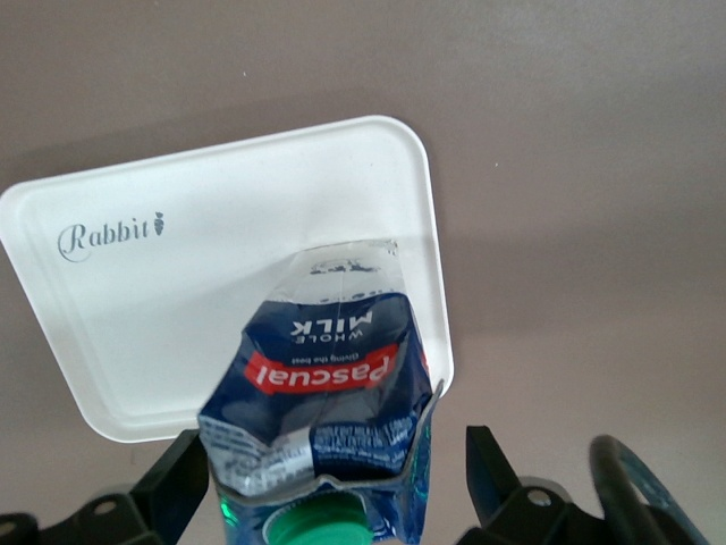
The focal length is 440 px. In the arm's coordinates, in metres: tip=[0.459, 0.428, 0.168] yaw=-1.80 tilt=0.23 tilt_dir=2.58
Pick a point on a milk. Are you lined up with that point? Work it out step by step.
Milk: pixel (323, 374)
Where the gripper would land: (365, 281)
Gap right in the image ≈ -0.001 m
Gap up in the image ≈ 0.035 m (as if seen from straight overhead; perspective puts the point's pixel below the landing spot)
Image right, in the arm's axes = (cos(yaw), sin(yaw)) = (cos(-1.80), sin(-1.80)) = (-0.227, -0.974)
Image up, in the arm's axes = (-sin(yaw), cos(yaw)) = (0.974, -0.227)
Move = gap right * image right + gap up * image up = -0.001 * (-0.227, -0.974) + 0.035 * (0.974, -0.227) = (0.034, -0.007) m
Goal = tip + move = (0.459, 0.428) + (0.034, -0.007) = (0.493, 0.421) m
Length of the move = sqrt(0.034^2 + (-0.007)^2) = 0.035 m
Lined up (within 0.02 m)? 0.035 >= 0.02, so no
